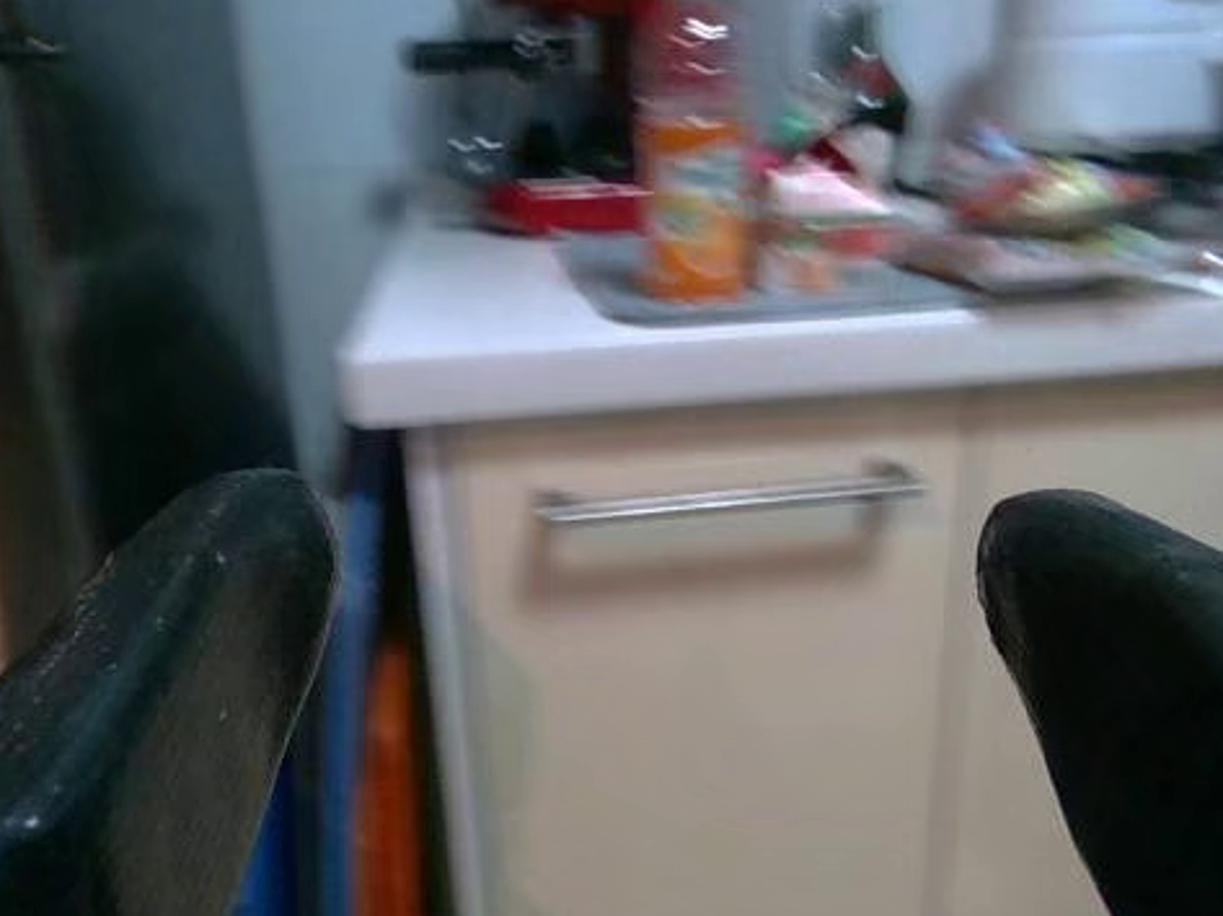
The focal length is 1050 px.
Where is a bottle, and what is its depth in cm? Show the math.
Position in the image: (689, 120)
Edge pixels: (637, 127), (741, 120)
Size in the image = √((741 − 637)² + (127 − 120)²) = 104 px
True size ≈ 5.7 cm
Depth = focal length × true size ÷ size in the image = 1050 × 5.7 ÷ 104 = 57.5 cm
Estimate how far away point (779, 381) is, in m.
0.552
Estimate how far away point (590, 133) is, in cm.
87.2
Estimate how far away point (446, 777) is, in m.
0.629
